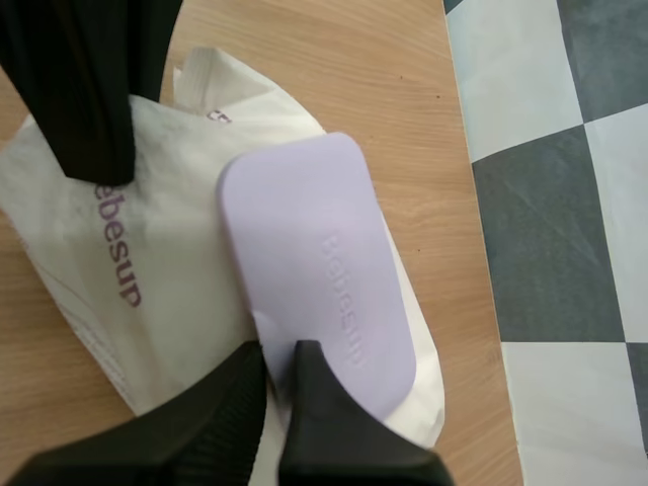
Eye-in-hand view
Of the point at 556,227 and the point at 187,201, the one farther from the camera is the point at 556,227.
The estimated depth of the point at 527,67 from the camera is 0.310 m.
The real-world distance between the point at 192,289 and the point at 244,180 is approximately 0.036 m.
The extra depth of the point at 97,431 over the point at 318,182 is 0.025 m.
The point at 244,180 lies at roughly 0.117 m from the camera.
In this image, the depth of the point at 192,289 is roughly 0.118 m.
